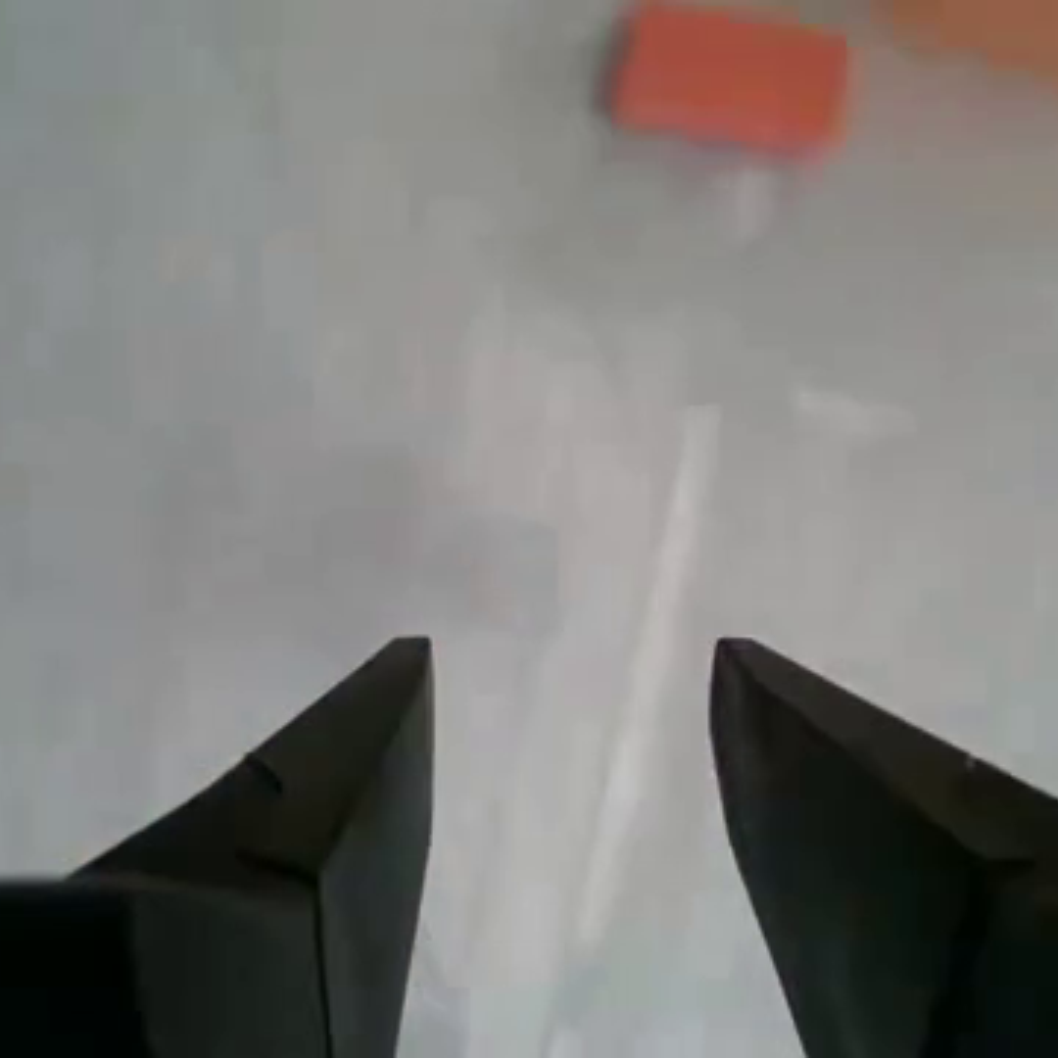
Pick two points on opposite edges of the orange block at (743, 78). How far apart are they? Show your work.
Physical size ≈ 6.1 cm
Edge pixels: (620, 59), (844, 95)
Apparent size = √((844 - 620)² + (95 - 59)²) = 227 px
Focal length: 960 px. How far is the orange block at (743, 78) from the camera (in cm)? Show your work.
Distance = focal length · physical size / apparent size = 960 · 6.1 / 227 = 25.8 cm
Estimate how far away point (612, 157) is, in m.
0.258
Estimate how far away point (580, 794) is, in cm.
26.6
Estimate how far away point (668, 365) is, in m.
0.262
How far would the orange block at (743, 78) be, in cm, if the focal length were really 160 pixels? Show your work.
Distance = focal length · physical size / apparent size = 160 · 6.1 / 227 = 4.3 cm
